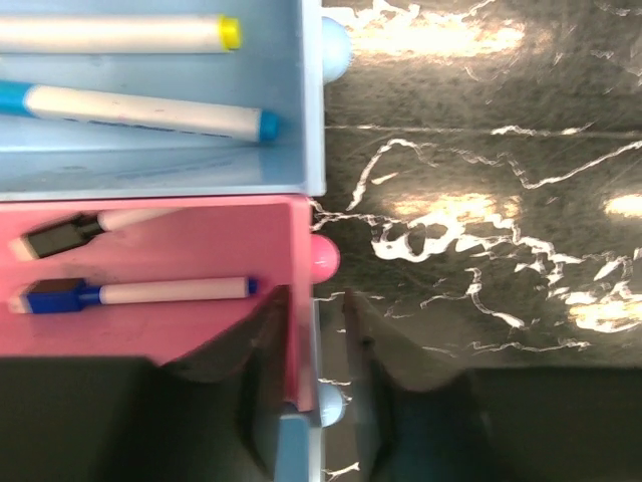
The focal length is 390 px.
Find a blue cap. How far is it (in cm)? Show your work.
Position in the image: (268, 128)
Edges: (268, 111), (268, 141)
Size in the image = 141 − 111 = 30 px
True size ≈ 1.1 cm
Distance from the camera = focal length × true size / size in the image = 390 × 1.1 / 30 = 14.3 cm
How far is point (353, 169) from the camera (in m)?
0.176
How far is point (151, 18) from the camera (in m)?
0.140
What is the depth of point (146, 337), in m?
0.163
